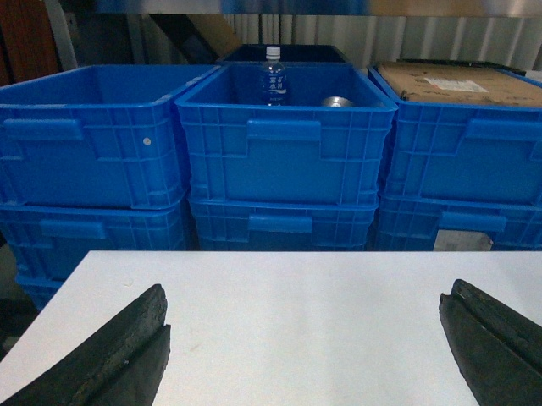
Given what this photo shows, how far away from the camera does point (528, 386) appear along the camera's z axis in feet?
0.243

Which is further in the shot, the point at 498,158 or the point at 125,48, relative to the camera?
the point at 125,48

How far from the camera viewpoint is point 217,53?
122.4 cm

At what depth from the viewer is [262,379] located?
0.345 m

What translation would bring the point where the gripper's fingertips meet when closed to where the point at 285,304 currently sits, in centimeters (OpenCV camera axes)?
(0.1, 9.5, 33.4)

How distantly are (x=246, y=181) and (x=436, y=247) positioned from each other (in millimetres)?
366

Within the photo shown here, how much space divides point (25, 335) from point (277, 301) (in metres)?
0.293

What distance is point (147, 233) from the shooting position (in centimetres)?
53.2

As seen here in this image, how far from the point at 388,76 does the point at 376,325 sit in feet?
1.666

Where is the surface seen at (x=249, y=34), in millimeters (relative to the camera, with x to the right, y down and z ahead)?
(-145, -901, 1716)

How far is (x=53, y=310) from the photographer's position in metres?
0.425

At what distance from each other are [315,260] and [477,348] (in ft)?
1.384

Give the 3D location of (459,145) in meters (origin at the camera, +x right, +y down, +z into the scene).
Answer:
(0.274, -0.101, 0.516)

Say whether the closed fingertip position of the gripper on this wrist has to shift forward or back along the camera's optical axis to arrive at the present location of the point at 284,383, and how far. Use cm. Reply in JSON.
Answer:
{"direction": "forward", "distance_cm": 24.0}

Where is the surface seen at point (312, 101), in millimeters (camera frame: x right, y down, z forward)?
(84, -276, 846)

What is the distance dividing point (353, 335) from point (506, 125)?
1.207ft

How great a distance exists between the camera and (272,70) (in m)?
0.741

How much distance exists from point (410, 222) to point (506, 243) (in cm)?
17.2

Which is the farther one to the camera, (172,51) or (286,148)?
(172,51)

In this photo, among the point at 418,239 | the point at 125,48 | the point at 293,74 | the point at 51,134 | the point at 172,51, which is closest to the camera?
the point at 51,134

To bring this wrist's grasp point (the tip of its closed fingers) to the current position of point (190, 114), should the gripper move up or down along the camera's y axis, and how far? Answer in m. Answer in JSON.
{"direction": "up", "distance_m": 0.161}

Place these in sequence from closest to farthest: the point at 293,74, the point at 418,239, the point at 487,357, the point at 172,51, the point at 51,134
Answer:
the point at 487,357
the point at 51,134
the point at 418,239
the point at 293,74
the point at 172,51

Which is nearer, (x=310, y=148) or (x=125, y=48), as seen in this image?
(x=310, y=148)

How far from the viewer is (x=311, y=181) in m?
0.525

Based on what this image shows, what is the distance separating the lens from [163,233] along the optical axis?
536mm

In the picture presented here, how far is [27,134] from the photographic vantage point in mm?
456

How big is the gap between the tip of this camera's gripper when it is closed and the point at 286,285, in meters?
0.371
